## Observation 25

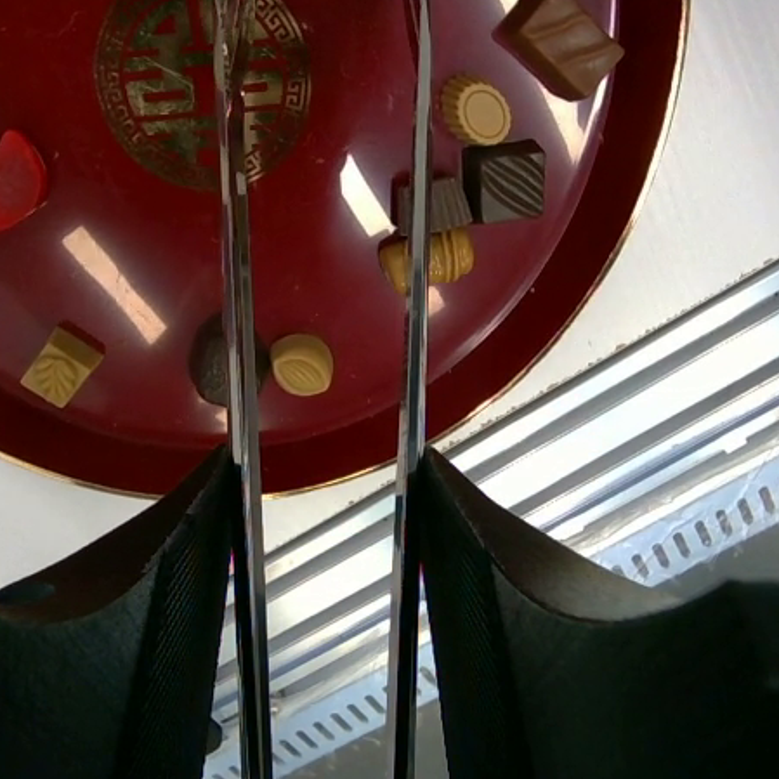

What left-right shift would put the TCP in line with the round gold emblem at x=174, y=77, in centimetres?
Best guess: 4.9 cm left.

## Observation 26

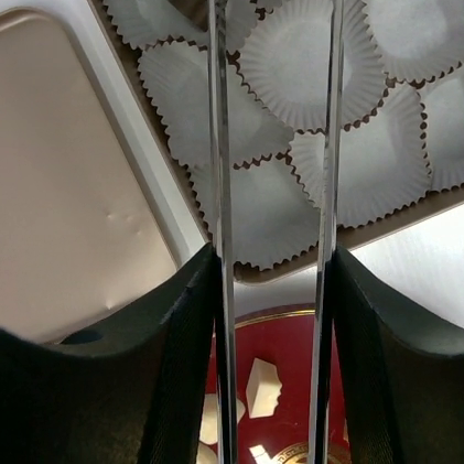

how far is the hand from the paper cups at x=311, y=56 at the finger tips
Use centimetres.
I'd put it at 13.6 cm.

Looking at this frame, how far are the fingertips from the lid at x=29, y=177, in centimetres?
Distance is 19.0 cm.

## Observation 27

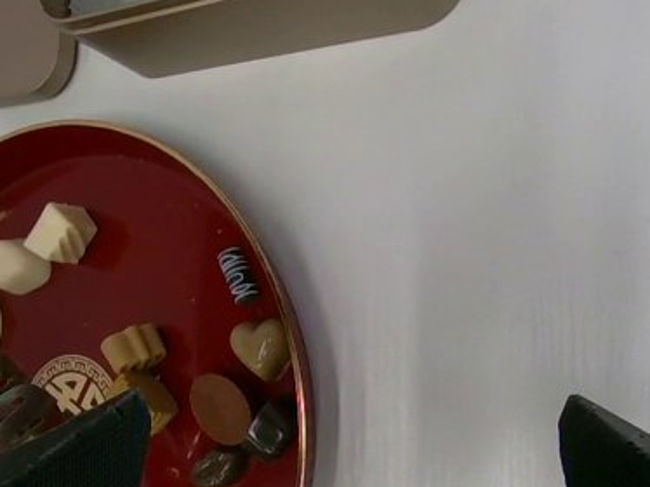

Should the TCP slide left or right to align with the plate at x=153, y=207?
Going by the photo, left.

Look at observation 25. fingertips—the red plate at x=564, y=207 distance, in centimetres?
15.6 cm away.

